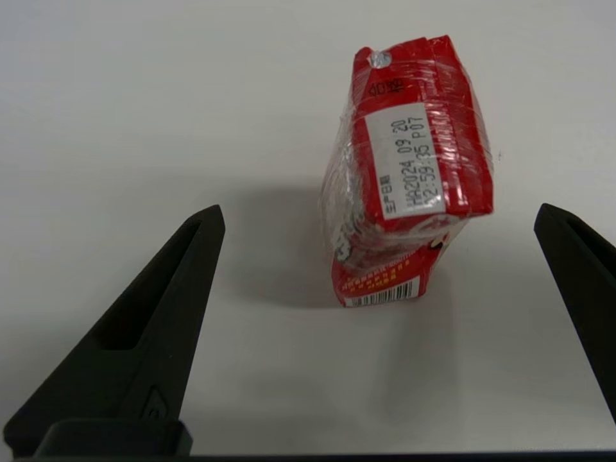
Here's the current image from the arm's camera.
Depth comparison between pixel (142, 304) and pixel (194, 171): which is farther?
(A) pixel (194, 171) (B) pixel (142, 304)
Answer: A
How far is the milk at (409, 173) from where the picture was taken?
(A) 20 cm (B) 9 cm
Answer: B
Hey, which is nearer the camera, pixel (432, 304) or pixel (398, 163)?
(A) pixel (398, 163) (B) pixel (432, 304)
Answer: A
